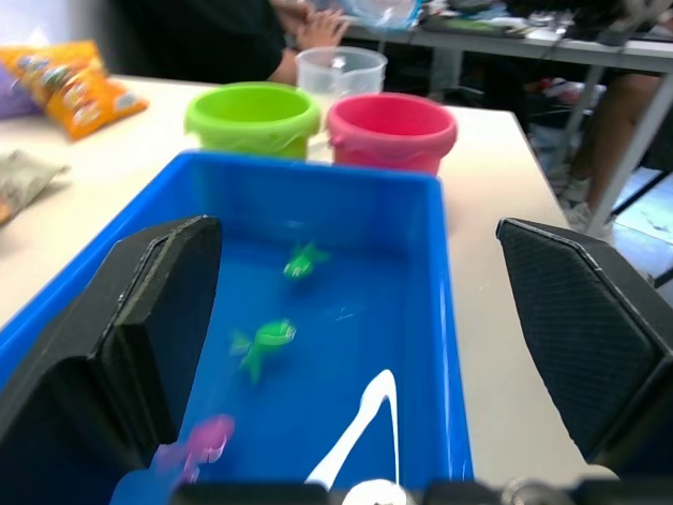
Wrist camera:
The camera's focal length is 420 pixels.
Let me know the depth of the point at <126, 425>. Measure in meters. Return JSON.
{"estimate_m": 0.061}
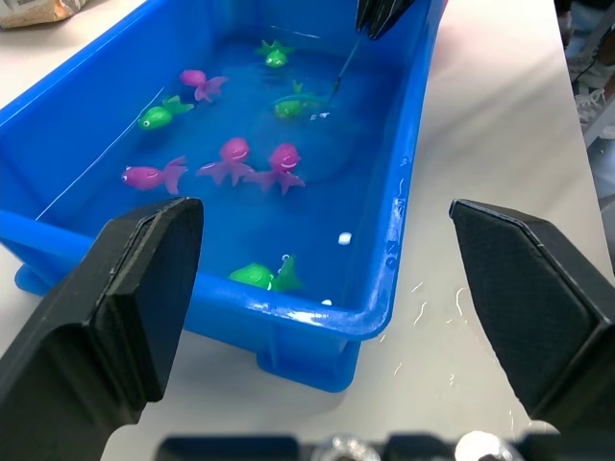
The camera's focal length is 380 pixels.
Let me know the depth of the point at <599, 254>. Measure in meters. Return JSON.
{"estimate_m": 0.235}
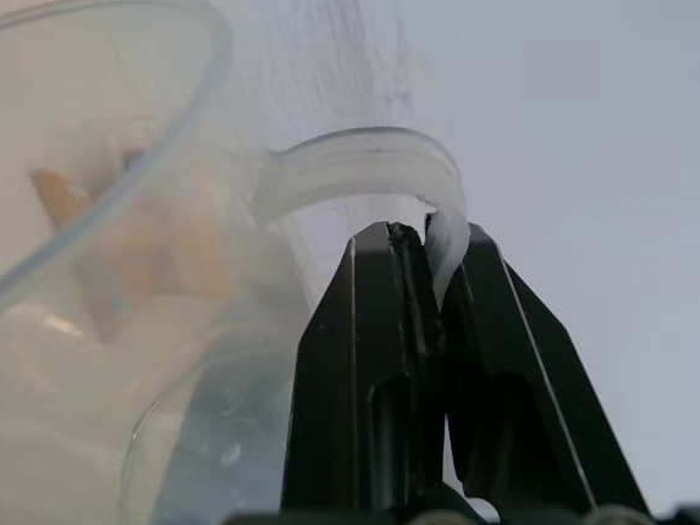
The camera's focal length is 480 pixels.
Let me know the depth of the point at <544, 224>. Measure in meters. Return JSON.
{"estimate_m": 0.558}
